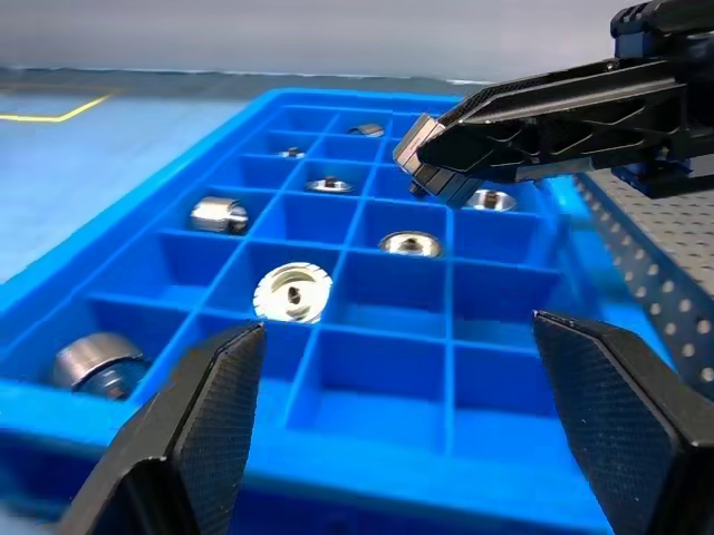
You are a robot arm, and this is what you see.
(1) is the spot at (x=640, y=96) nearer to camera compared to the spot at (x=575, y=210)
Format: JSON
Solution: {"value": true}
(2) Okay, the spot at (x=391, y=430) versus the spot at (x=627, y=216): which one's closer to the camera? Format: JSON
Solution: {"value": "spot at (x=391, y=430)"}
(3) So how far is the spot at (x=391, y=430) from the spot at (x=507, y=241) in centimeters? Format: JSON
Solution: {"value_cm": 13.6}
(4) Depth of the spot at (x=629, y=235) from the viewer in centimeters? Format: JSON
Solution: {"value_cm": 25.5}
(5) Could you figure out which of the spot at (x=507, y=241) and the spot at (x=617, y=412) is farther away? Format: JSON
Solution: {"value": "spot at (x=507, y=241)"}
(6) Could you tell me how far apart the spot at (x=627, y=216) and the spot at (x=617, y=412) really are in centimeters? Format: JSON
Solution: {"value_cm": 22.6}
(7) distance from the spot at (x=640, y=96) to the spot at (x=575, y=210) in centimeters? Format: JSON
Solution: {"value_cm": 10.5}
